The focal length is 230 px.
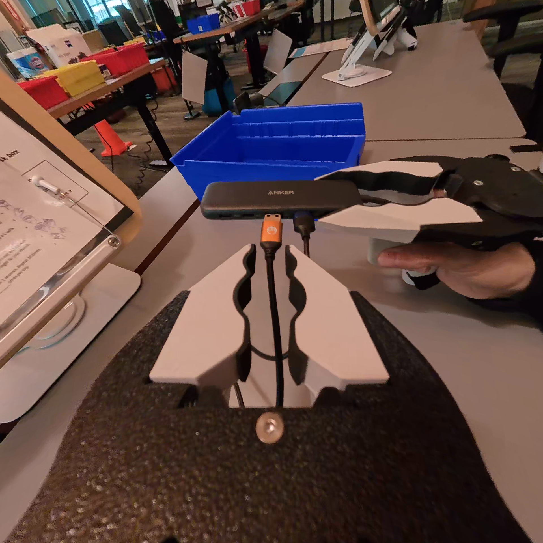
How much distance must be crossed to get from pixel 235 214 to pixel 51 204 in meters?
0.228

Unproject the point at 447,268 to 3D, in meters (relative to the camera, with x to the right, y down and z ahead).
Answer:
(0.140, -0.002, 0.181)

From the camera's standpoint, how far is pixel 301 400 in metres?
0.228

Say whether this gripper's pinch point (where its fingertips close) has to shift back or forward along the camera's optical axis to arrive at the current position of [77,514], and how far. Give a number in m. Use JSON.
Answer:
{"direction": "back", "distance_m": 0.114}

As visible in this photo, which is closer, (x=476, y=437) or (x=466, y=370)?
(x=476, y=437)

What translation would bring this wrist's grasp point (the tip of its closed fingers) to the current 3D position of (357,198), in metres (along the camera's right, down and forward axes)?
(0.063, -0.039, 0.015)

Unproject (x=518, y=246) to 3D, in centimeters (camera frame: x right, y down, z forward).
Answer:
(19.1, -2.0, 17.6)

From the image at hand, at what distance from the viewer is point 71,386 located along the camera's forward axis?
0.280 meters

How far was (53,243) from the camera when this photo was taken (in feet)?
0.789

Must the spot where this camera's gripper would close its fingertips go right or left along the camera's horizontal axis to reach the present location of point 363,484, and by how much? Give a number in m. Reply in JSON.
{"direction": "right", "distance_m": 0.017}

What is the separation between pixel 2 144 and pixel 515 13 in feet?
5.224

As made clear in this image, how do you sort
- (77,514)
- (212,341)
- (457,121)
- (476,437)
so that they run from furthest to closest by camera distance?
(457,121)
(476,437)
(212,341)
(77,514)

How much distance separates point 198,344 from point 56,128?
34.5 centimetres

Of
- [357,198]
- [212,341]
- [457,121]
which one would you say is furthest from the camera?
[457,121]

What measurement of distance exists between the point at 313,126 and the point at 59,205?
42.9 cm

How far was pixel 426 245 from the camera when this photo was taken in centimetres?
17.4

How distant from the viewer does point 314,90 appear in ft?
2.669

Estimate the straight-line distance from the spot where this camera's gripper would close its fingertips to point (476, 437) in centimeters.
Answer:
23.0

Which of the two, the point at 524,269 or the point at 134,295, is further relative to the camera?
the point at 134,295

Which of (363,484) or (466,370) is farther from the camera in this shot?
(466,370)

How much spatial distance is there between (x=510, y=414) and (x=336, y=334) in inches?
9.33

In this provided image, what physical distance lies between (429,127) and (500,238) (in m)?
0.528

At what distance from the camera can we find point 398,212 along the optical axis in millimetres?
152

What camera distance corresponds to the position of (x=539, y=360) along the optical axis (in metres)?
0.213

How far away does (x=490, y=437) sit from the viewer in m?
0.187

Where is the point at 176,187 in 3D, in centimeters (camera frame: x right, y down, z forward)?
(-22.7, -20.1, 54.4)

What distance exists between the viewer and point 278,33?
122.15 inches
